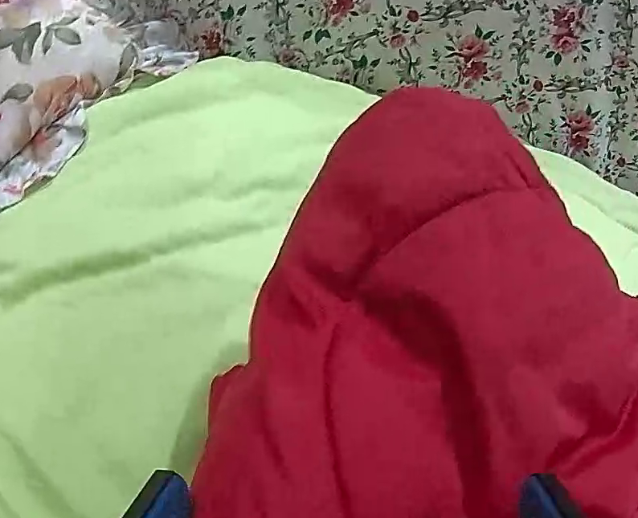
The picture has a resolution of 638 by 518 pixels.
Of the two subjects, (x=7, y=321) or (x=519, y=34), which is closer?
(x=7, y=321)

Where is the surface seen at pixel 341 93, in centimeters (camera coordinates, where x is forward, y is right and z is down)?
(47.0, 2.0, -16.4)

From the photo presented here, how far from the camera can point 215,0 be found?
457 millimetres

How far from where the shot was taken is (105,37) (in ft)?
1.341

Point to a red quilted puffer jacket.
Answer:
(458, 429)

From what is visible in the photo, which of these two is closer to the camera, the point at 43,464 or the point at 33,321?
the point at 43,464

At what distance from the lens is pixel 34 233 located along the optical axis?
0.994 feet

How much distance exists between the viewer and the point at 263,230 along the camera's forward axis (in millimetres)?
351

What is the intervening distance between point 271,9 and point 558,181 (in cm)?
33.8

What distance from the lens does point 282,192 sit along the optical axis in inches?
14.73

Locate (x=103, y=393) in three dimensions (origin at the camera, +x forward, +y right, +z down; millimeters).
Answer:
(230, -111, 65)

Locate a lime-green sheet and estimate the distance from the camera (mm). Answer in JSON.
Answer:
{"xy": [16, 332], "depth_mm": 249}

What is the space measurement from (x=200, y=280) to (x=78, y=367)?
96mm

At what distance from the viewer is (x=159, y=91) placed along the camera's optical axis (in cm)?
41.9

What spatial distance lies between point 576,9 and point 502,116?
0.481 feet

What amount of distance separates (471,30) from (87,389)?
44.8cm

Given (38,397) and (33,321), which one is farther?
(33,321)

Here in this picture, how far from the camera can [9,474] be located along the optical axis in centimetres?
18.5

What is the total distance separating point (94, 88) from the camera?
40.0 cm
